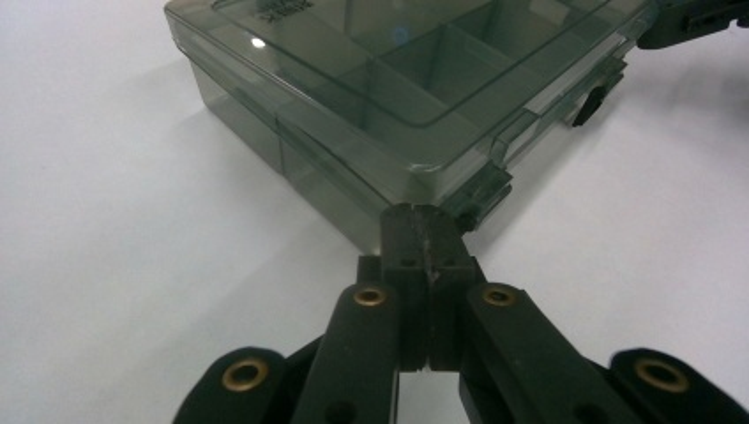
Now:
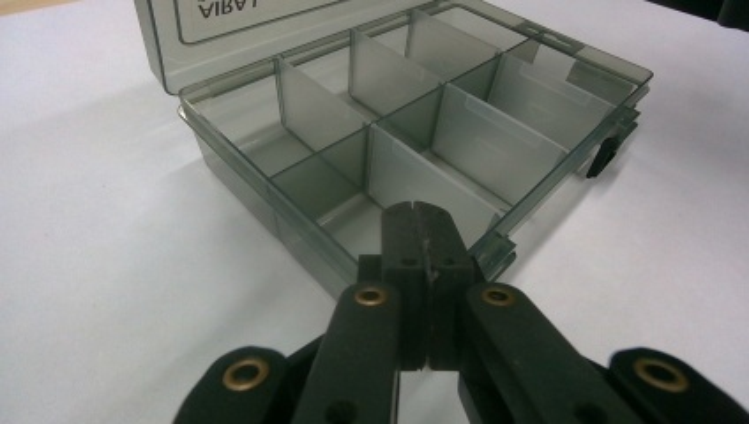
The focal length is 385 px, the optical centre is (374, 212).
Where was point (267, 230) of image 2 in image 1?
[269, 166]
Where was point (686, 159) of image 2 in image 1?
[664, 111]
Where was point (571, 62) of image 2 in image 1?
[565, 11]
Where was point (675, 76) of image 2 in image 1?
hidden
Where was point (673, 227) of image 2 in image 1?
[650, 172]
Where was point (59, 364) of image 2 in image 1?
[71, 290]
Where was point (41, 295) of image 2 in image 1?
[43, 226]
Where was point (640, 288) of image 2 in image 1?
[619, 226]
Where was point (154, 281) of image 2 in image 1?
[159, 213]
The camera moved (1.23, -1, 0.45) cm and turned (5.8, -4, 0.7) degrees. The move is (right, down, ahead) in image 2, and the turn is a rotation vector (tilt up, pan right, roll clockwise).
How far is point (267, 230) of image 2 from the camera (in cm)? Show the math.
Same point in image 1: (269, 166)
Lens distortion: small
Corrected for the turn = (269, 166) rotated by (-5.8, 4, -0.7) degrees = (298, 207)
Parallax in x = 298 - 267 = 31 px
Pixels from centre = 298 - 374 = -76 px
Depth = (focal length * move right - pixels from centre * move ahead) / parallax = (385 * 1.23 - (-76) * 0.45) / 31 = (473.55 - (-34.2)) / 31 = 507.75 / 31 = 16.4 cm
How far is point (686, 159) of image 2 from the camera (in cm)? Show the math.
Same point in image 1: (664, 111)
Lens distortion: small
Corrected for the turn = (664, 111) rotated by (-5.8, 4, -0.7) degrees = (700, 143)
Parallax in y = 143 - 159 = -16 px
Pixels from centre = 143 - 212 = -69 px
Depth = (focal length * move down - pixels from centre * move ahead) / parallax = (385 * (-1) - (-69) * 0.45) / (-16) = (-385 - (-31.05)) / (-16) = -353.95 / (-16) = 22.1 cm
